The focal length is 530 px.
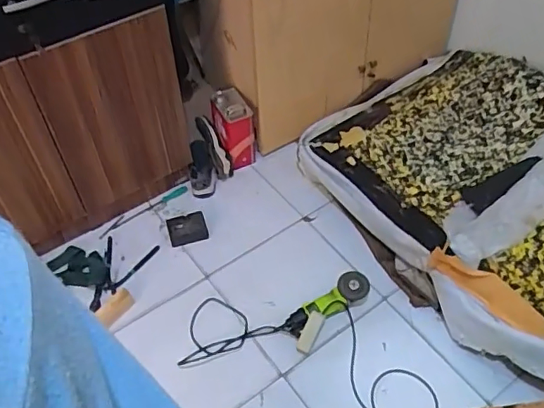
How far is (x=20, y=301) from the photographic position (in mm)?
169

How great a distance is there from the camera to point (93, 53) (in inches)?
51.12

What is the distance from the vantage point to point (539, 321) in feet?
4.44

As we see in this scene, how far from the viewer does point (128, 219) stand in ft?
5.60

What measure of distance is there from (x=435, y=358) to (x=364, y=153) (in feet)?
2.20

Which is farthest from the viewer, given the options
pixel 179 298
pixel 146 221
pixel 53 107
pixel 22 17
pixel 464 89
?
pixel 464 89

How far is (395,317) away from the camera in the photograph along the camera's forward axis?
153.9cm

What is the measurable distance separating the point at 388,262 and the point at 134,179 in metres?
0.83

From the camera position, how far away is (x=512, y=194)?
1.53 meters

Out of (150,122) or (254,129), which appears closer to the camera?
(150,122)

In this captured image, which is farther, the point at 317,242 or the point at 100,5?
the point at 317,242

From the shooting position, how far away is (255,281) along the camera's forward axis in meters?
1.58

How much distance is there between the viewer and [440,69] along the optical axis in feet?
6.76

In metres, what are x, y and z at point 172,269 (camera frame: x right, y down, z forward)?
(-0.300, 0.199, 1.599)

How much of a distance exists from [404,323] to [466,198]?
426 mm

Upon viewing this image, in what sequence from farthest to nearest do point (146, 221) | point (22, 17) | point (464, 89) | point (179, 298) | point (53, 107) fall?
point (464, 89)
point (146, 221)
point (179, 298)
point (53, 107)
point (22, 17)

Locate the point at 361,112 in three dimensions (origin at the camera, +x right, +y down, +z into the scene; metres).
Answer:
(0.315, -0.324, 1.863)

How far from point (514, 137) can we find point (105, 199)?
133.3 centimetres

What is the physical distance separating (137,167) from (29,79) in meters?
0.48

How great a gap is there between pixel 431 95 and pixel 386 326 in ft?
2.98

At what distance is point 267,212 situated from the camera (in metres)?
1.75

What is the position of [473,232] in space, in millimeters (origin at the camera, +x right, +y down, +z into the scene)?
(560, 79, 1471)
